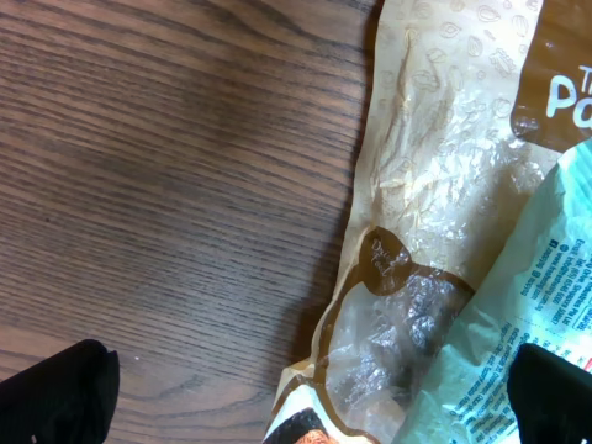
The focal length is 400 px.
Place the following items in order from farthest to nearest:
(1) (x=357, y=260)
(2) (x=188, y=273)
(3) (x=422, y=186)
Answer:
1. (2) (x=188, y=273)
2. (1) (x=357, y=260)
3. (3) (x=422, y=186)

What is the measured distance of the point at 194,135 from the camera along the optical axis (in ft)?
0.479

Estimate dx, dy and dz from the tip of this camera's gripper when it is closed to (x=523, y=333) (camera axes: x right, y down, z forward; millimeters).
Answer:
(59, -5, 8)

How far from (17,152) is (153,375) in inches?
4.33

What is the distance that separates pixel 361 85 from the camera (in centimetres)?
13.7

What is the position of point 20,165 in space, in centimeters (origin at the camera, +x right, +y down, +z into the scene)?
(-10.6, -2.1, 15.4)

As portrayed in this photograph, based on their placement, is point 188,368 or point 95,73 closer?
point 95,73

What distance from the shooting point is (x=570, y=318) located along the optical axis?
96mm

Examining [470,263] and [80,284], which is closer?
[470,263]

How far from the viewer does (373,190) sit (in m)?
0.142

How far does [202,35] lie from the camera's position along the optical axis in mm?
134

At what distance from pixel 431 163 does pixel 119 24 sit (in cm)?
11.2

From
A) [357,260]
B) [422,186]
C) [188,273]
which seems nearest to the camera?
[422,186]

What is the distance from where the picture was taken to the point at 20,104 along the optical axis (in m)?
0.146

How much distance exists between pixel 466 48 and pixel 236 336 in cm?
13.9

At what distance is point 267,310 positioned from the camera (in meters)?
0.169

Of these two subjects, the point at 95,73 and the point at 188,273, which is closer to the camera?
the point at 95,73

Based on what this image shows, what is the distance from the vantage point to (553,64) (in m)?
0.112

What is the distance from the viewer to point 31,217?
0.161 m

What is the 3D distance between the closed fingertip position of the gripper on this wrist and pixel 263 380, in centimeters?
9.6

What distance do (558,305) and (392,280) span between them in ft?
0.156

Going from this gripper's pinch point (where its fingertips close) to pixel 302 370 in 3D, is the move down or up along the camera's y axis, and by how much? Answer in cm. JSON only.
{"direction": "down", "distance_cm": 2.6}

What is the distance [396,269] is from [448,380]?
0.037m

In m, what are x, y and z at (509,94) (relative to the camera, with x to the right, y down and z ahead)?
(0.060, -0.036, 0.111)

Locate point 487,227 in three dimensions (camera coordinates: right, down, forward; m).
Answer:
(0.058, 0.002, 0.119)

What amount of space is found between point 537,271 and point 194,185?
11.6cm

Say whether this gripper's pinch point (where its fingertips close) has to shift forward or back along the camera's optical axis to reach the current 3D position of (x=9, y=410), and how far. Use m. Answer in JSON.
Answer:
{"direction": "back", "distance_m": 0.030}
